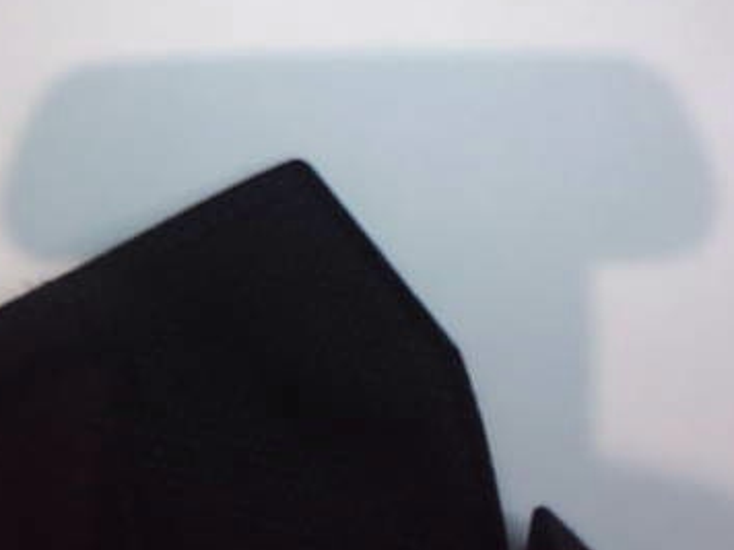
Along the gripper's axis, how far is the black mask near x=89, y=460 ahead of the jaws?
0.007 m
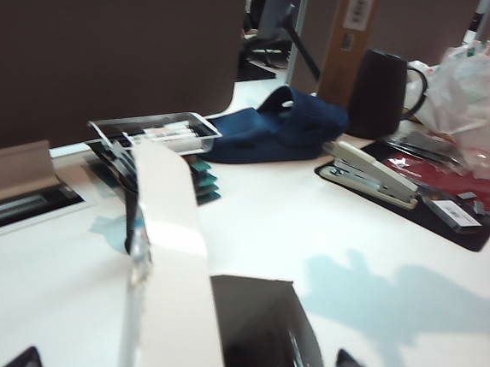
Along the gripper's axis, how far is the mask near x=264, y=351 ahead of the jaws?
0.075 m
